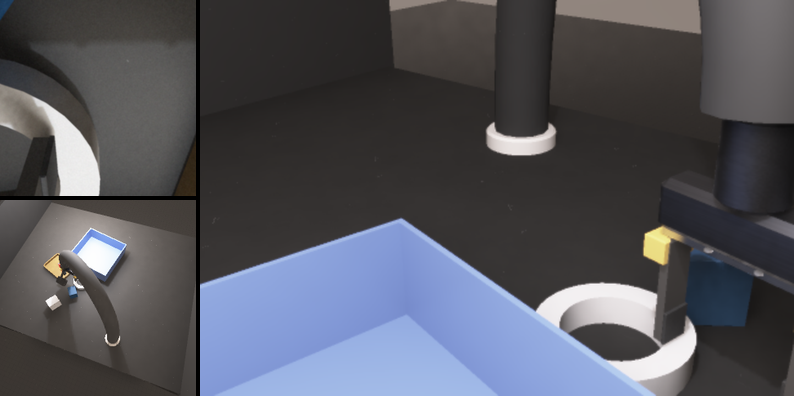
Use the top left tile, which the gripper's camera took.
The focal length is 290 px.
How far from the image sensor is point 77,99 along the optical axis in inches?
5.80

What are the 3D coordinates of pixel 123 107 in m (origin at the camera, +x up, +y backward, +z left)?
(-0.005, -0.150, -0.013)

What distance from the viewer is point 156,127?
15.6 centimetres

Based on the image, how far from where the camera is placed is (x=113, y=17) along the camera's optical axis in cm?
12.7

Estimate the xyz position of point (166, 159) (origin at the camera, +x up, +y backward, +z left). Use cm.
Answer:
(-3.6, -16.7, -4.0)

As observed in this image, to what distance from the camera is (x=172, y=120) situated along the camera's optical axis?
0.154m

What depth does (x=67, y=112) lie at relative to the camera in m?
0.128

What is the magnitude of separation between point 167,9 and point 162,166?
0.090 meters

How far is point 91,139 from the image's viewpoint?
14.0cm

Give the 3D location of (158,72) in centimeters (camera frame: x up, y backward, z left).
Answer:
(1.2, -14.1, -3.0)

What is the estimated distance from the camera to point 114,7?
0.412 ft

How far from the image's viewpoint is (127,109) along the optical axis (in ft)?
0.494

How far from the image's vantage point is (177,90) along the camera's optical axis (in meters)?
0.146
